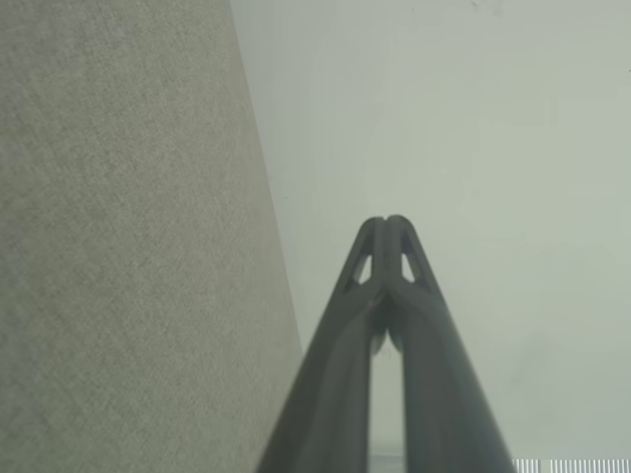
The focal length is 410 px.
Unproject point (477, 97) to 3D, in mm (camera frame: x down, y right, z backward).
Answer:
(-200, 228, -545)

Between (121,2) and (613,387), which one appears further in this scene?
(613,387)

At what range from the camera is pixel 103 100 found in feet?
0.678

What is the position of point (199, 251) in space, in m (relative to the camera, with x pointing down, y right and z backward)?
(0.009, -0.076, -0.299)

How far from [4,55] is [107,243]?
0.291ft

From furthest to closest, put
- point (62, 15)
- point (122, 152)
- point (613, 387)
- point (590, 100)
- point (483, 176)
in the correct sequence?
point (613, 387) > point (483, 176) > point (590, 100) > point (122, 152) > point (62, 15)

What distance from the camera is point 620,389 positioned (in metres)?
0.815

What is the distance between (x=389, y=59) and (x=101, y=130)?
16.77 inches

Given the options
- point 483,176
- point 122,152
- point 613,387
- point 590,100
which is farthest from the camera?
point 613,387

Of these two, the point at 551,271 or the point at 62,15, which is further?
the point at 551,271

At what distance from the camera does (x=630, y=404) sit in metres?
0.822

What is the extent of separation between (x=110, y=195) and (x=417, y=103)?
1.506 ft

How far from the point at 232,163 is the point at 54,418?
0.681 ft

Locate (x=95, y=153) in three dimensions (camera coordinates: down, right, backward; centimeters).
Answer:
(-3.8, -9.8, -20.4)

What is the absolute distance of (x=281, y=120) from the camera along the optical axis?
2.031 feet

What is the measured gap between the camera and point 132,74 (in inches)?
8.83

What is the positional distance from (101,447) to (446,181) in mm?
556

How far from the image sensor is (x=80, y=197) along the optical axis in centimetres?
19.8

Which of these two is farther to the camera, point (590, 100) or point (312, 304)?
point (312, 304)

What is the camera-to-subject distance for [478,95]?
1.783ft

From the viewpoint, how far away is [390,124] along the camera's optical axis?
593mm

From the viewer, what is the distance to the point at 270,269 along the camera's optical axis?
17.49 inches

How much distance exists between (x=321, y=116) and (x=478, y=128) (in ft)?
0.773
